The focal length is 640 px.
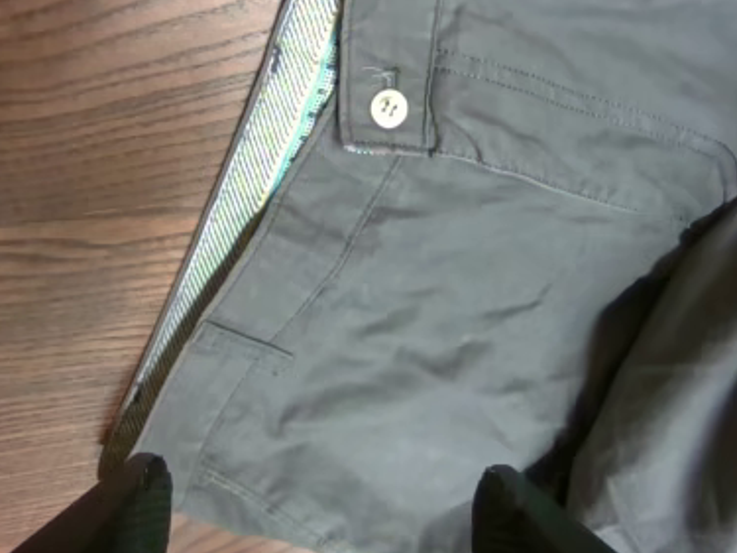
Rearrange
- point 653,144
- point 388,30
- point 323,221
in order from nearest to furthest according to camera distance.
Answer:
point 388,30 < point 323,221 < point 653,144

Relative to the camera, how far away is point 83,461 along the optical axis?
29.4 cm

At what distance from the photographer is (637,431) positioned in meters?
0.318

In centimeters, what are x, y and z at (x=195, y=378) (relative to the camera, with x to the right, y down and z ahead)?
(-8.1, 4.7, 29.3)

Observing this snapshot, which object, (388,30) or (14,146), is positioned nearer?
(14,146)

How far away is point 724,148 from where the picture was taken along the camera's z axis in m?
0.322

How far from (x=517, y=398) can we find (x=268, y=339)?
146 millimetres

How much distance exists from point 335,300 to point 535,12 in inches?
5.97

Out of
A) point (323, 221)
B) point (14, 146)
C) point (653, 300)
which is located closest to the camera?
point (14, 146)

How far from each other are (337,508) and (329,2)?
0.256 m

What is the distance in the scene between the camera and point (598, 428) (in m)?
0.339

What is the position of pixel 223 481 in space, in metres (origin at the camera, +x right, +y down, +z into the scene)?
(-0.074, 0.104, 0.322)

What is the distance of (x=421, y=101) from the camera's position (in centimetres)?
27.1

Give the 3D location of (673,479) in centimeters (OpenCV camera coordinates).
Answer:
(14.3, 9.5, 31.2)

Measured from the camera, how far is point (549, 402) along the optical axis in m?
0.365

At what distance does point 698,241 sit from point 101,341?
0.299 m

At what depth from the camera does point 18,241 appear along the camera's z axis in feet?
0.802

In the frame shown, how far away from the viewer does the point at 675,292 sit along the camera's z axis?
33.4 centimetres

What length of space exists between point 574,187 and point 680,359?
9.7 cm

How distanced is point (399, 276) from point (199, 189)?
10.2 centimetres

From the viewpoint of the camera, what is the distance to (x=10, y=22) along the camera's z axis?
214 mm

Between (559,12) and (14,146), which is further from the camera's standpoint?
(559,12)

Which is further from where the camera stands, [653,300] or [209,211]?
[653,300]
